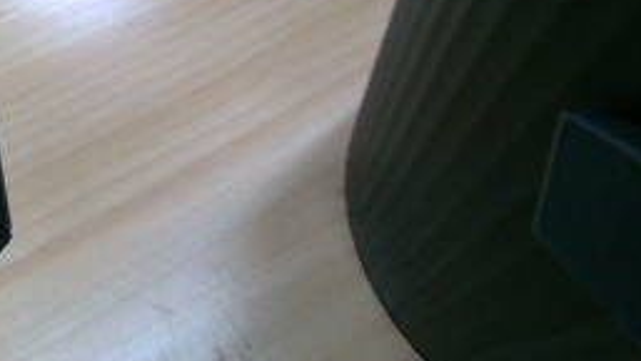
Determine the distance from pixel 427,158 to pixel 345,207. Answer in centimeters. Answer in JSON.
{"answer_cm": 7.8}

Pixel 427,158 — depth? Answer in centimeters. Answer in JSON.
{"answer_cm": 16.7}

Which object has the greater depth, pixel 81,103 or pixel 487,342? Answer in JSON.
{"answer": "pixel 81,103"}

Pixel 81,103 from pixel 51,197, distance? Answer in centimeters. Answer in JSON.
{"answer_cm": 4.9}

For this image, determine the depth of pixel 372,237. Answer in centimeters. Answer in JSON.
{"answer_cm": 21.6}

Is pixel 345,207 nearer to the point the photo was taken from than pixel 188,339? Answer in JSON.
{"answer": false}

